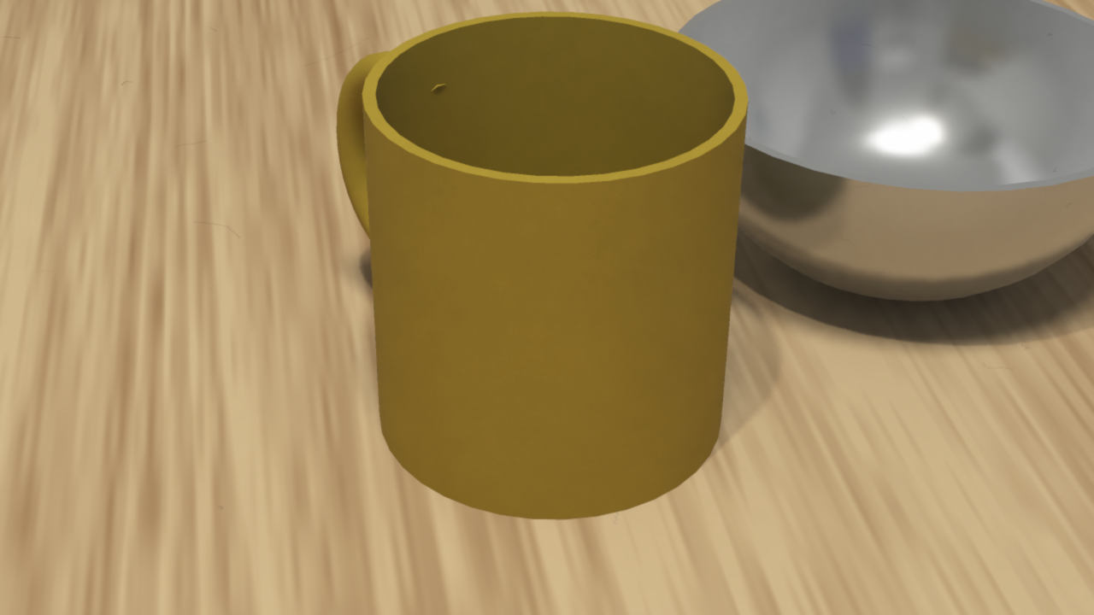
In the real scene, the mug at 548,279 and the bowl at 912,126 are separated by 8.5 in, point to point.
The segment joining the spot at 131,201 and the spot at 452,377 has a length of 7.1 in.
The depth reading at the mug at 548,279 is 14.4 in.
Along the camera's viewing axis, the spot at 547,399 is 15.1 in out.
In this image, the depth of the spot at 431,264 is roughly 14.7 in.
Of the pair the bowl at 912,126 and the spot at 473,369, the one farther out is the bowl at 912,126.
